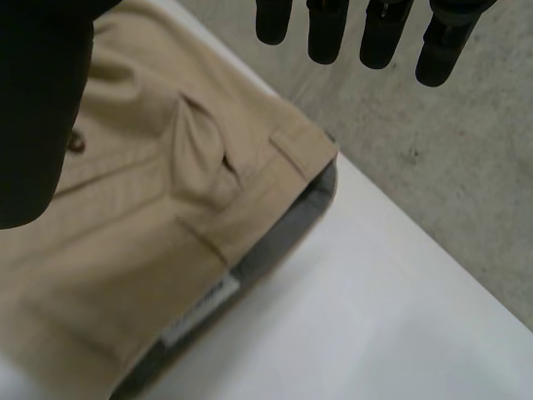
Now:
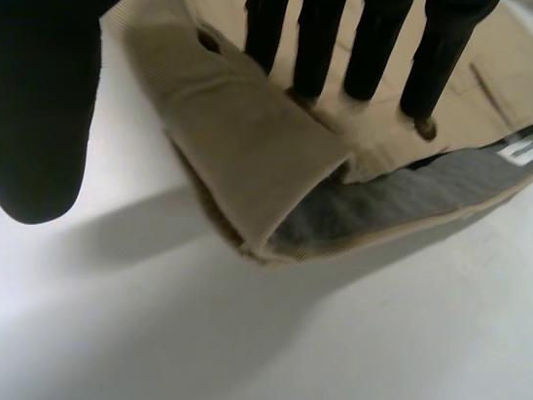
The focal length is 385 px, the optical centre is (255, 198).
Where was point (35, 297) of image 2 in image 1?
out of view
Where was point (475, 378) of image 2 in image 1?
out of view
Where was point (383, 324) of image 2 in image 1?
out of view
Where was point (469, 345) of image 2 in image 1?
out of view
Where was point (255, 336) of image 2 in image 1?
out of view
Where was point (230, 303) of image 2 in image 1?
out of view
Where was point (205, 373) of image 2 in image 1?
out of view
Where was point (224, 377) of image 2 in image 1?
out of view
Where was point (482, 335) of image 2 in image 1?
out of view
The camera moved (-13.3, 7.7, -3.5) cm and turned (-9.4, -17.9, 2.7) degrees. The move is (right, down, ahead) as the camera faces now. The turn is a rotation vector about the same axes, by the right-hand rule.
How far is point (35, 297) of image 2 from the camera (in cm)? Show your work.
Same point in image 1: out of view, so can't triangulate
Depth ≈ 12.8 cm
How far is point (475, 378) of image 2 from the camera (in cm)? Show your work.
Same point in image 1: out of view, so can't triangulate
Depth ≈ 15.2 cm
